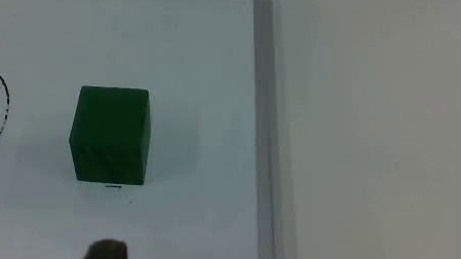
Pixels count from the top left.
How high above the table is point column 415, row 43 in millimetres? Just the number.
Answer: 0
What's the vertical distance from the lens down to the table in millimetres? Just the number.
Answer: 373
